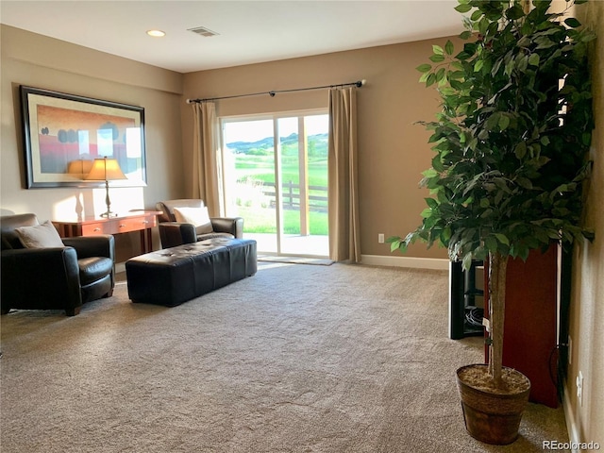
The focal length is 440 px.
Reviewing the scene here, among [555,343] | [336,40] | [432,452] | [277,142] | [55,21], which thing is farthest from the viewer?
[277,142]

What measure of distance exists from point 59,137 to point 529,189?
5048 mm

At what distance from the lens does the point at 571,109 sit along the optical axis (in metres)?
1.69

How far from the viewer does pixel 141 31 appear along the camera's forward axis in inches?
187

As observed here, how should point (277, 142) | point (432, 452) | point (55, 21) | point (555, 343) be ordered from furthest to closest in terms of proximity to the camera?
point (277, 142) → point (55, 21) → point (555, 343) → point (432, 452)

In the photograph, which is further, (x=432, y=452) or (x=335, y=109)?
(x=335, y=109)

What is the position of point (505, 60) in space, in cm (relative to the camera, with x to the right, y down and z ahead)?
(76, -62, 165)

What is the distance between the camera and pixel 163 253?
4.44 meters

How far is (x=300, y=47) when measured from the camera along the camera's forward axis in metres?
5.58

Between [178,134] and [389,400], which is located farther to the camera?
[178,134]

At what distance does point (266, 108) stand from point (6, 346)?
4.41 meters

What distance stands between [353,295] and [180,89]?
444 cm

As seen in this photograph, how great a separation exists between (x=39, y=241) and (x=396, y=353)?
128 inches

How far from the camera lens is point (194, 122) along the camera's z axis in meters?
6.74

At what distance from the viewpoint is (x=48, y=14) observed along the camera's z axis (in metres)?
4.20

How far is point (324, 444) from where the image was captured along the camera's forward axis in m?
1.98

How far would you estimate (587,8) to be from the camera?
175cm

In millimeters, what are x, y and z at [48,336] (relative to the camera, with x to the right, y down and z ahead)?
(-1962, 851, 3408)

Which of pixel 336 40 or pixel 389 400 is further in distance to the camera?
pixel 336 40

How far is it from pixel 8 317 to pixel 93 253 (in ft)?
2.96

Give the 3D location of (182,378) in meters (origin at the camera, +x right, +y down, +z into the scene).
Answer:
(-0.71, 0.91, 2.63)

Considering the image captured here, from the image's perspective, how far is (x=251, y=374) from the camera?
2678 millimetres

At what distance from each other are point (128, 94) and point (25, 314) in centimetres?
331
